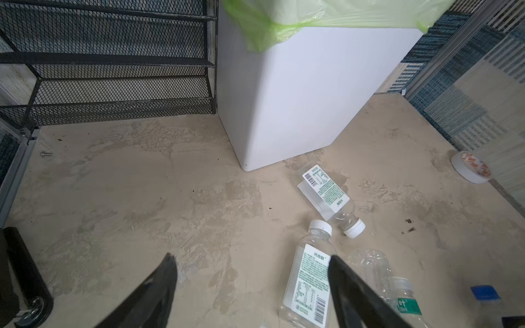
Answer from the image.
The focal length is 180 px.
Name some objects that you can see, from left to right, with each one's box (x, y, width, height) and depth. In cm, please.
- black metal mesh shelf: [0, 2, 208, 56], 32.5 cm
- black metal mesh shelf: [33, 76, 178, 28], 35.7 cm
- black metal mesh shelf: [33, 65, 173, 14], 35.7 cm
- white trash bin: [217, 7, 205, 164], 26.5 cm
- green plastic bag: [221, 0, 233, 52], 18.9 cm
- clear plastic bottle: [278, 220, 58, 108], 26.7 cm
- clear plastic bottle: [328, 198, 38, 41], 34.6 cm
- clear plastic bottle: [345, 248, 52, 60], 29.8 cm
- clear plastic bottle: [393, 277, 38, 51], 28.3 cm

